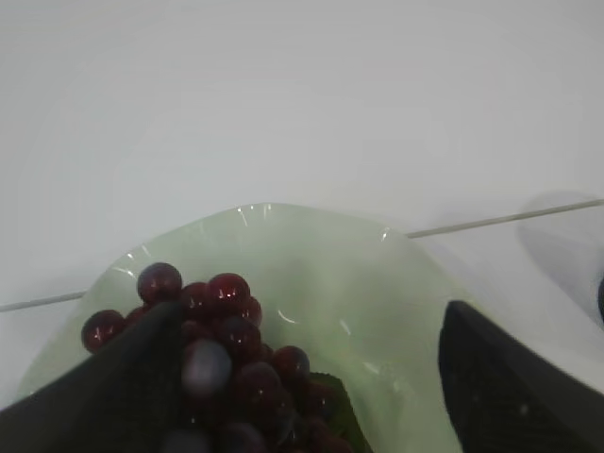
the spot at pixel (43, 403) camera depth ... 73mm
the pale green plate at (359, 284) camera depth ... 256mm
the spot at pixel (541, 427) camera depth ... 73mm
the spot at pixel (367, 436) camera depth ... 222mm
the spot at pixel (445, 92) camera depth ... 380mm
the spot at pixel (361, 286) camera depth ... 255mm
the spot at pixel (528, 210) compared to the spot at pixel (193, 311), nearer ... the spot at pixel (193, 311)
